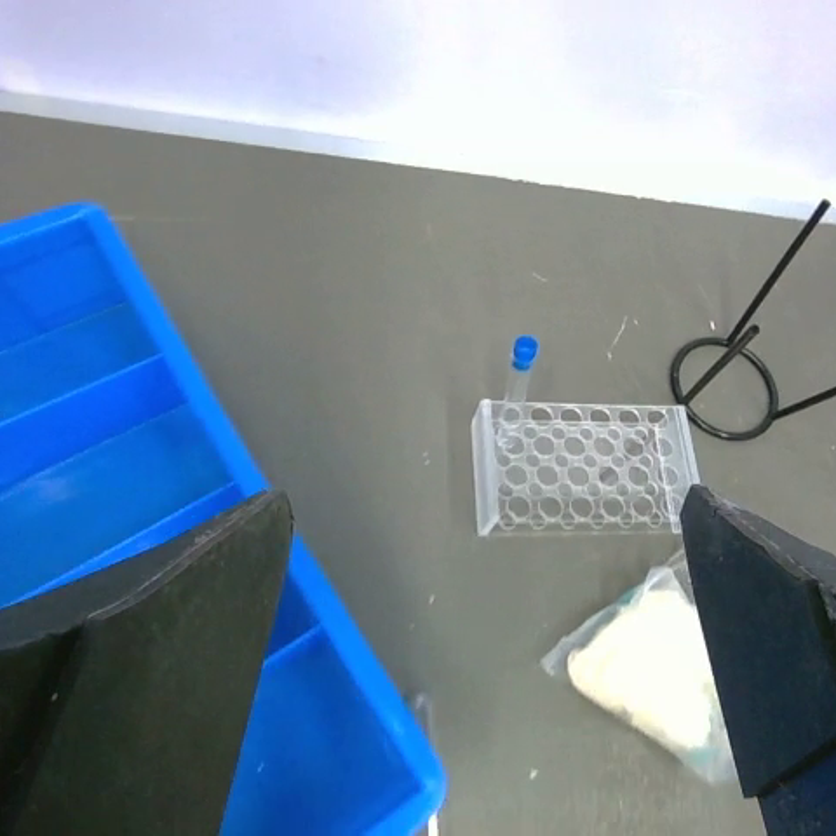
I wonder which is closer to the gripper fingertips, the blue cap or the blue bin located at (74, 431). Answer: The blue cap
